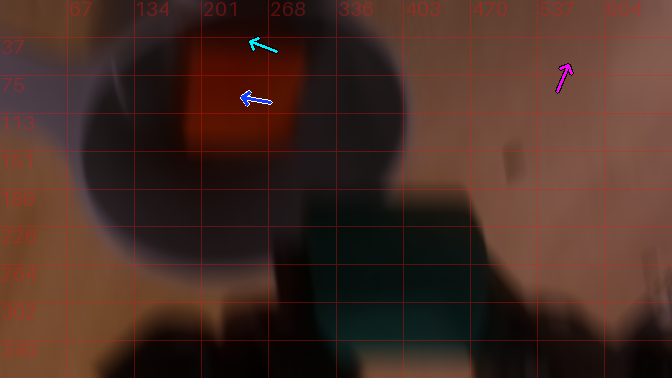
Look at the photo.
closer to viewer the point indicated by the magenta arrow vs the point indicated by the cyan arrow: The point indicated by the cyan arrow
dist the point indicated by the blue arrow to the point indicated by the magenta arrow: 5.6 in
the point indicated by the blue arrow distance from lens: 7.1 in
